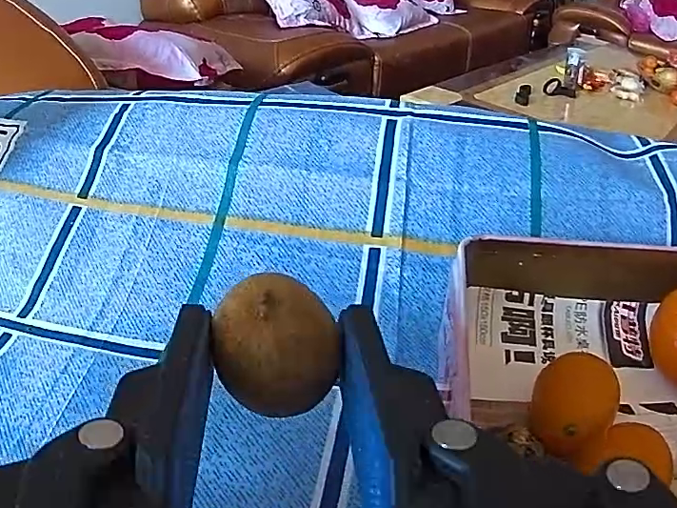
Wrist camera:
| the brown fruit at pixel (275, 341) width | 1.1 inches |
